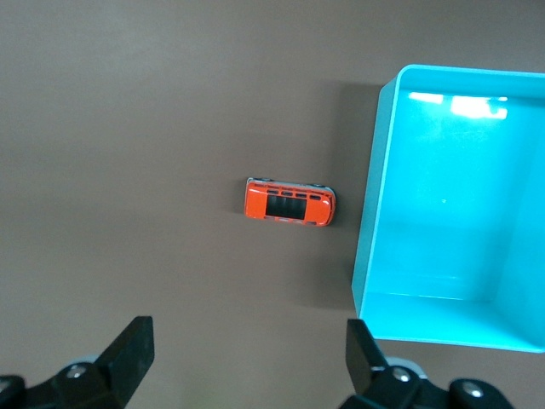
**Question:** Left or right: where is the blue box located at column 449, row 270 relative to the jaws?
**Answer:** In this image, the blue box sits on the gripper's right.

**Question:** How much farther forward along the gripper's pointing direction is the blue box than the fingertips? In centimetres, please. Roughly is fine.
**Answer:** Only counting the approach direction, the blue box is forward of the fingertip plane by 32 cm.

